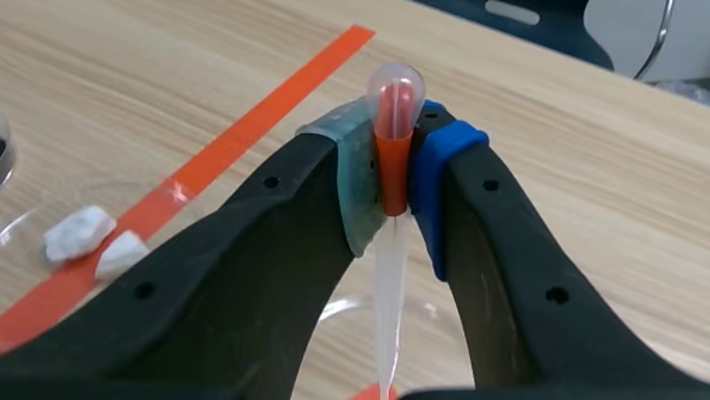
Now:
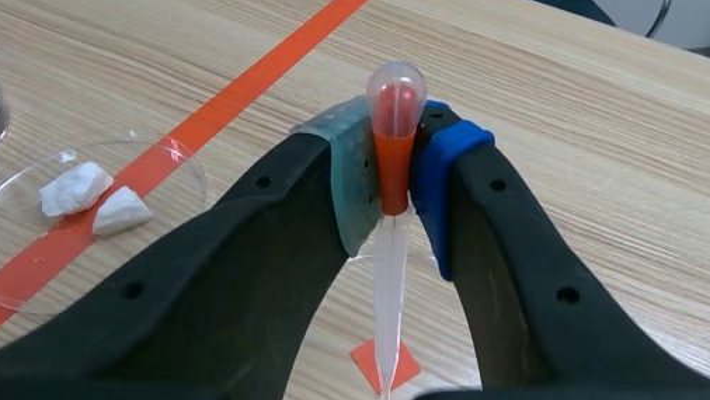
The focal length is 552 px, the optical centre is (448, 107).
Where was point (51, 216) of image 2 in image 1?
[54, 260]
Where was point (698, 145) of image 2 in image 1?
[688, 192]
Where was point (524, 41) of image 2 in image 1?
[520, 84]
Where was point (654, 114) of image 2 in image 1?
[646, 160]
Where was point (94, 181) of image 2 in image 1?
[98, 225]
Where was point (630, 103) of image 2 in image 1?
[623, 148]
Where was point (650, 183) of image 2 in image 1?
[641, 231]
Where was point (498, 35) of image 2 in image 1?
[495, 78]
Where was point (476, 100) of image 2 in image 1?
hidden
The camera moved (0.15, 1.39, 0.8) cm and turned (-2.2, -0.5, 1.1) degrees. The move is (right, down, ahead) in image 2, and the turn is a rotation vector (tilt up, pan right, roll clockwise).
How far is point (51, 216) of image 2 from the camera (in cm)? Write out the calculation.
Same point in image 1: (54, 260)
Lens distortion: too large to triangulate
Estimated depth: about 22.4 cm
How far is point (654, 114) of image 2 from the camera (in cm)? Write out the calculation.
Same point in image 1: (646, 160)
Lens distortion: small
With the camera's turn undone = (646, 160) rotated by (2.2, 0.5, -1.1) degrees = (652, 135)
Disparity in y = 135 - 114 = 21 px
Pixels from centre = 135 - 107 = 28 px
Depth = (focal length * move down - pixels from centre * move ahead) / disparity = (552 * 1.39 - 28 * 0.8) / 21 = (767.28 - 22.4) / 21 = 744.88 / 21 = 35.5 cm
